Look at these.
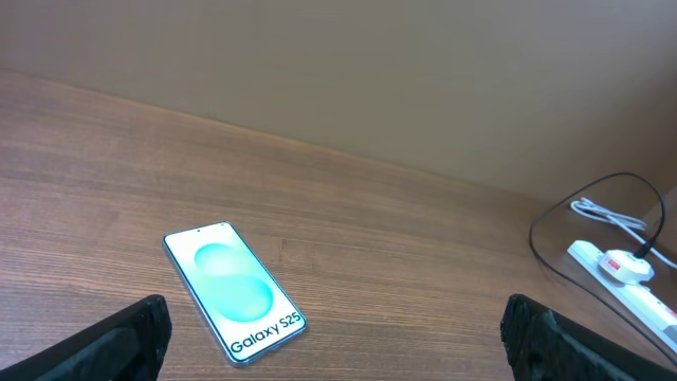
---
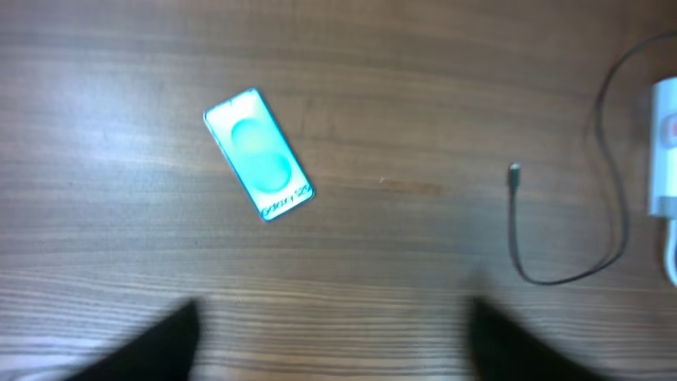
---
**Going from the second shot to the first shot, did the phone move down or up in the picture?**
down

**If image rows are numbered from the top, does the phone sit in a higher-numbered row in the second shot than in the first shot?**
no

